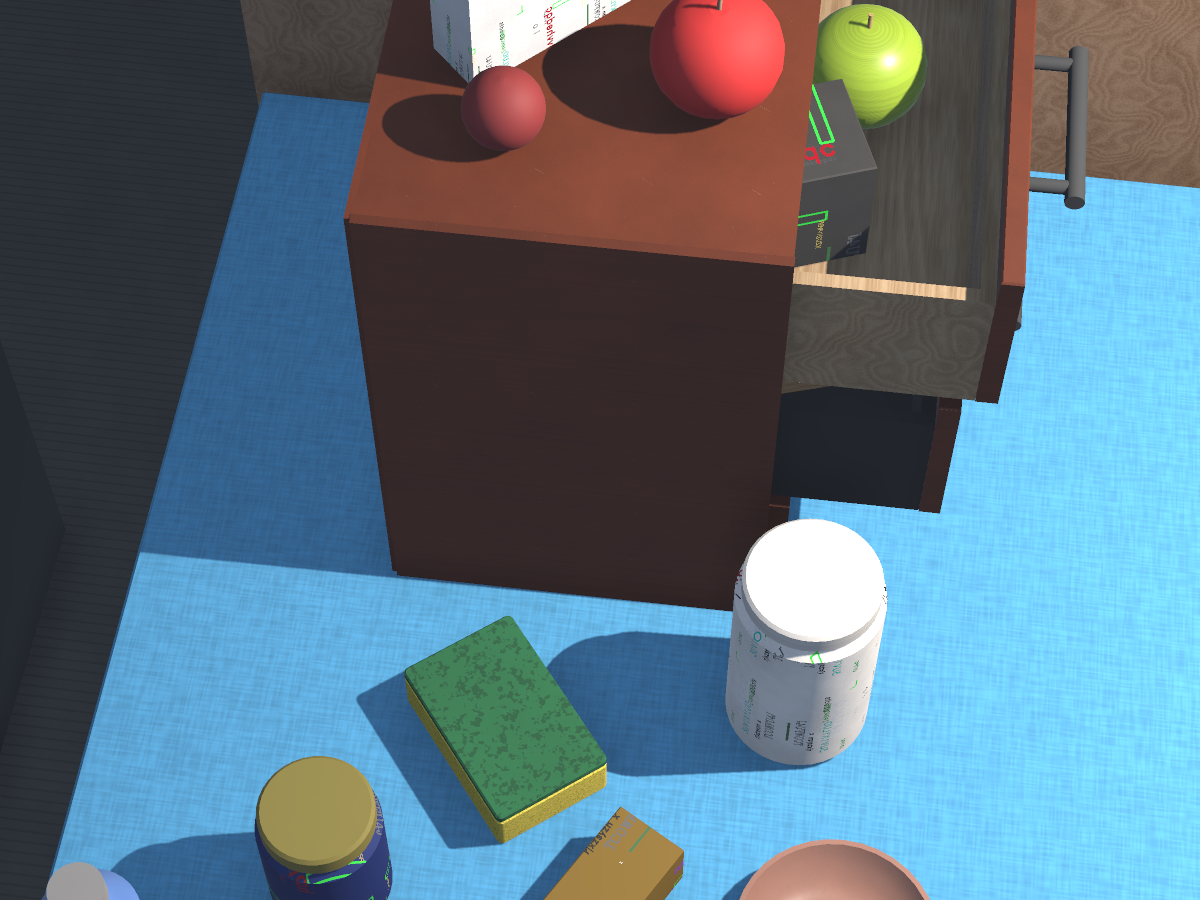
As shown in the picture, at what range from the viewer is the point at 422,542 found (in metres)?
1.515

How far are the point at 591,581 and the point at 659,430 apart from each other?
17.7 cm

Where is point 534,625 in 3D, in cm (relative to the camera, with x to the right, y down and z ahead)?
(-4.0, 10.6, 153.3)

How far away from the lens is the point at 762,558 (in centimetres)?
138.3

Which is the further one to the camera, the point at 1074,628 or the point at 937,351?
the point at 1074,628

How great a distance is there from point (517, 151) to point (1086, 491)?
1.613 ft

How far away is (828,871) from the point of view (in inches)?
56.46

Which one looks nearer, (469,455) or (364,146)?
(364,146)

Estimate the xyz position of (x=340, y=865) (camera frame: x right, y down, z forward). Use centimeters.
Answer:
(-13.9, 22.2, 135.0)

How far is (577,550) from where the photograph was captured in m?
1.500

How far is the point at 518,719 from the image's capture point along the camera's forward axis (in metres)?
1.458

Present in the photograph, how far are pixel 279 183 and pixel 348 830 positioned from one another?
1.770 feet

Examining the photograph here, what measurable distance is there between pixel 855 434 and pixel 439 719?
29.5cm

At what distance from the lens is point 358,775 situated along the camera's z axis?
1.369m

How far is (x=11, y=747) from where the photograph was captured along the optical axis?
2227mm

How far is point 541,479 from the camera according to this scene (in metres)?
1.438

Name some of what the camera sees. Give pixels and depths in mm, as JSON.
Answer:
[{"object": "sponge", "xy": [505, 728], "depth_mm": 1455}, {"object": "jar", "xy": [804, 641], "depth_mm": 1357}]

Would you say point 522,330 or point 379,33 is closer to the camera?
point 522,330
